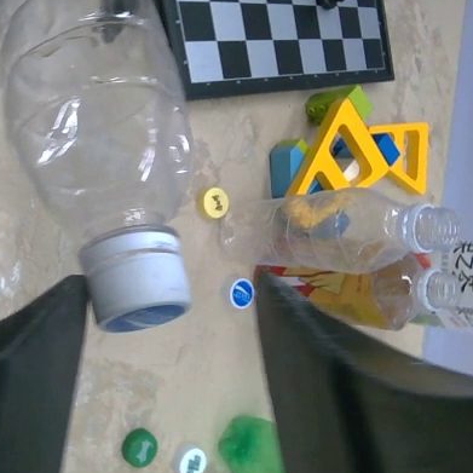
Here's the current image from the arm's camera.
> the green cap at (138, 448) or the white cap at (133, 267) nearer to camera
Tell me briefly.
The white cap sits closer.
> Planning a pinch grasp: is the yellow cap at (214, 200) narrower than the 6 centimetres finger gap?
yes
> Please determine how far apart the white cap at (133, 267) and the yellow cap at (214, 200) are. Give it in centimeters. Tell me briefly.
About 31.8 centimetres.
